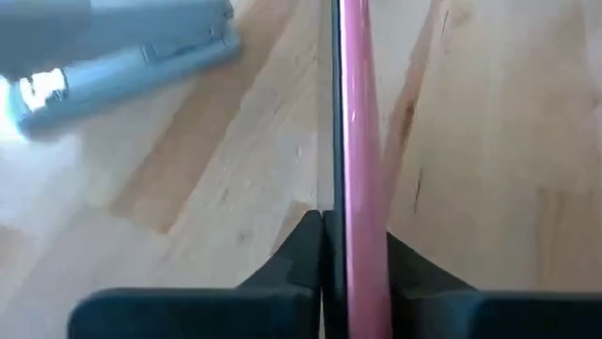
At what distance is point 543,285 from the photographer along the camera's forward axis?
11.8cm

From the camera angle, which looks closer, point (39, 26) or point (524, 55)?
point (39, 26)

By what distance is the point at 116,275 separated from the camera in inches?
4.63

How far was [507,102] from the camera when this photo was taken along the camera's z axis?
0.162 metres

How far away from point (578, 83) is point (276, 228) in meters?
0.184

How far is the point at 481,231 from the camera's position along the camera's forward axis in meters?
0.128

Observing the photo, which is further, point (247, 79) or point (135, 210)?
point (247, 79)

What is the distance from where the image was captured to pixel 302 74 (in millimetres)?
169

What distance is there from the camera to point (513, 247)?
0.410 ft

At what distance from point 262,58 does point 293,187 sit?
0.084 metres

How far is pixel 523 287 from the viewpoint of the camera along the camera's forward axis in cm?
11.8

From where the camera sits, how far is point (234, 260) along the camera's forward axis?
12.1 cm

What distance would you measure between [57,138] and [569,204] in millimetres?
242

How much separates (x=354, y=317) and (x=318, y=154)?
9.7 centimetres

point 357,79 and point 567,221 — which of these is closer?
point 357,79

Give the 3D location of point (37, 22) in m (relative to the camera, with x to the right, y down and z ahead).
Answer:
(-0.109, -0.061, 0.124)

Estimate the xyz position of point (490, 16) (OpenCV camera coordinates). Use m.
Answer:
(0.121, -0.100, 0.195)

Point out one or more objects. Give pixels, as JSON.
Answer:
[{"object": "thin pink card", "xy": [357, 161]}]
